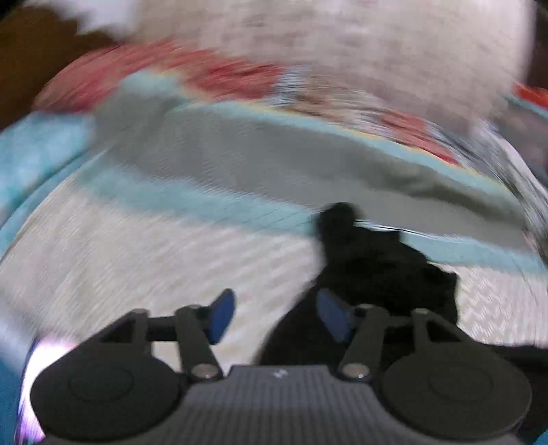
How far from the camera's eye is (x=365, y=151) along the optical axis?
1.860 feet

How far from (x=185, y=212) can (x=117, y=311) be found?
20.6 cm

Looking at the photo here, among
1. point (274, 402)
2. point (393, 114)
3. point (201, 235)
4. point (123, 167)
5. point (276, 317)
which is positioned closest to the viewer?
point (274, 402)

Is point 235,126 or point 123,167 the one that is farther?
point 235,126

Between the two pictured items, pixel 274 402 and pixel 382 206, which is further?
pixel 382 206

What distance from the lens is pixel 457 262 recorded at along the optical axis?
419 millimetres

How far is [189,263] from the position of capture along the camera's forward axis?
0.316 meters

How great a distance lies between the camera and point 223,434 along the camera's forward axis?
0.125 feet

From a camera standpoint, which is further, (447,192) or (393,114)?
(393,114)

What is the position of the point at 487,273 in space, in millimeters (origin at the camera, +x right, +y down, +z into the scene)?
(436, 82, 401)

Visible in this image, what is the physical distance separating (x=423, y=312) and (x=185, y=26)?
4.548ft

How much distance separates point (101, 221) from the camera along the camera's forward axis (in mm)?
344

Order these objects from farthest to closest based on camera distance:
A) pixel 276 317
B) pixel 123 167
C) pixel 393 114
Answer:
pixel 393 114, pixel 123 167, pixel 276 317

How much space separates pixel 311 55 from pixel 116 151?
97.7 centimetres

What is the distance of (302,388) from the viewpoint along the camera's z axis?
0.174 feet

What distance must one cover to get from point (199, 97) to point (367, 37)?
2.914 ft

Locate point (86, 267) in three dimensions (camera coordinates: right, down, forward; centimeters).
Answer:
(-26.3, 4.4, 26.8)

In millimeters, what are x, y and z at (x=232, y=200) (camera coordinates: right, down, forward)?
(-86, -61, 446)

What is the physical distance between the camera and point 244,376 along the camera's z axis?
0.057 metres

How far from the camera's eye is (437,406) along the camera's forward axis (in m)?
0.040

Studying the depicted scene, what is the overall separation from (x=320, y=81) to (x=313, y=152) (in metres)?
0.505

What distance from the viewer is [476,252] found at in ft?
1.481

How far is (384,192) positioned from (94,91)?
77.4cm
